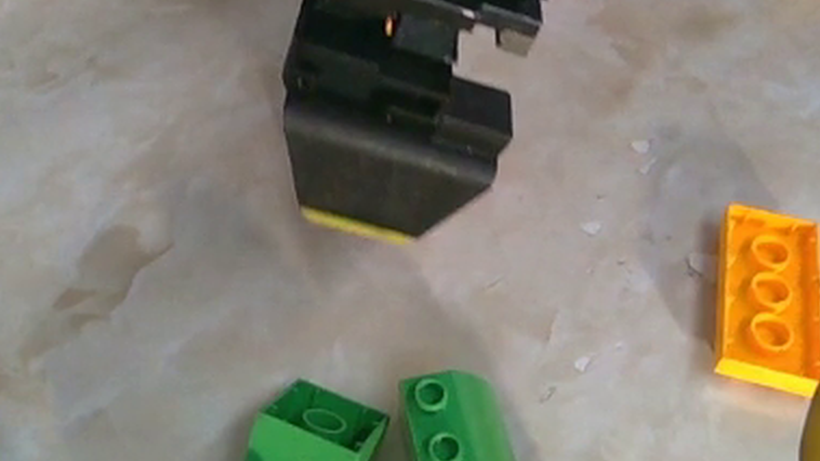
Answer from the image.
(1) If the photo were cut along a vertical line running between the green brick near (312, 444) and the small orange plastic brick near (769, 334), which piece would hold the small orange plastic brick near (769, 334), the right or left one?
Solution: right
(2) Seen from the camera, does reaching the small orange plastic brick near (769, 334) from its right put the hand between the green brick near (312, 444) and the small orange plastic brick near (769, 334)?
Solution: no
